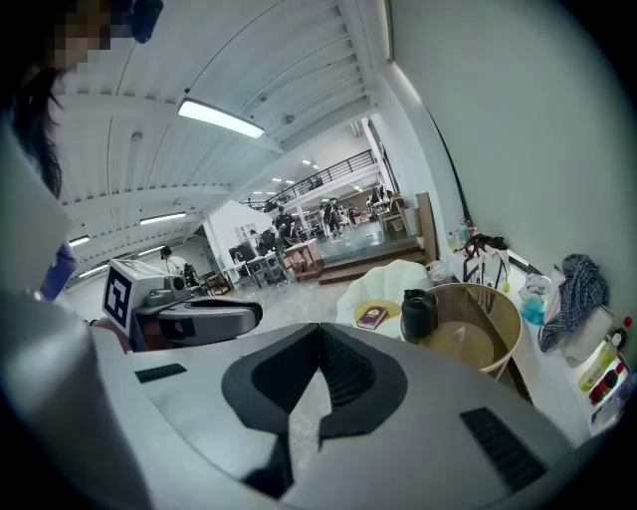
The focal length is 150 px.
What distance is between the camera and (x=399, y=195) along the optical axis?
2.40 m

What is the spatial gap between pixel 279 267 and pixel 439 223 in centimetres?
335.2

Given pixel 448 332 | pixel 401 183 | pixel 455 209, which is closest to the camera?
pixel 448 332

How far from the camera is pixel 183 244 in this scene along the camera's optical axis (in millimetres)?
4118

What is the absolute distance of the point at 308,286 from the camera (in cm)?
290.2

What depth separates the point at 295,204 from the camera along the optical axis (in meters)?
5.18

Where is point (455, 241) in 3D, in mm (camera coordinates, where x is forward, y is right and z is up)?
(1198, 1341, 95)

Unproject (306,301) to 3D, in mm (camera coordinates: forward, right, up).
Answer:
(2338, -220, -803)

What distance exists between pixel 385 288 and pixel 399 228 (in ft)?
7.75

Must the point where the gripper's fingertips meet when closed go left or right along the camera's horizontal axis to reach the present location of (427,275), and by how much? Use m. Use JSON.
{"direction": "right", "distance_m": 0.826}

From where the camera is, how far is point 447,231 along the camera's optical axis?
1.28 m

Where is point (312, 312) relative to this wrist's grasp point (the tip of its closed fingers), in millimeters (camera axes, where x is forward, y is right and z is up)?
(1854, -99, -777)

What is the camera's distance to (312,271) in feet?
10.48

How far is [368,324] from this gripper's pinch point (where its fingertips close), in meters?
1.09

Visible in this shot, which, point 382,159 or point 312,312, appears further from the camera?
point 382,159

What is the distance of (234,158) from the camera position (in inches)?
100.06

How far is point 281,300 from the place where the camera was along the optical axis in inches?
105.42

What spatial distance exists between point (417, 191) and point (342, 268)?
179.5 centimetres

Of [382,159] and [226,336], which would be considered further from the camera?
[382,159]

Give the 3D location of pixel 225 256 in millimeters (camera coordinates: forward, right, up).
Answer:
(4450, -3072, -175)

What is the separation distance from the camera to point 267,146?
2322 mm

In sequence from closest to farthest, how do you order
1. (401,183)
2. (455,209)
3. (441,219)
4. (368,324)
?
(368,324)
(455,209)
(441,219)
(401,183)

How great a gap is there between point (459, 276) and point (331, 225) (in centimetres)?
429.0

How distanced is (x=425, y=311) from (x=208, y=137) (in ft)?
10.28

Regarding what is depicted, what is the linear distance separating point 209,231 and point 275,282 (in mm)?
3018

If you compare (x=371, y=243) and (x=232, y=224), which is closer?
(x=371, y=243)

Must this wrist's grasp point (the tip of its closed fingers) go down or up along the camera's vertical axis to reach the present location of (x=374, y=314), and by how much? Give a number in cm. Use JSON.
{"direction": "down", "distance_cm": 44.2}
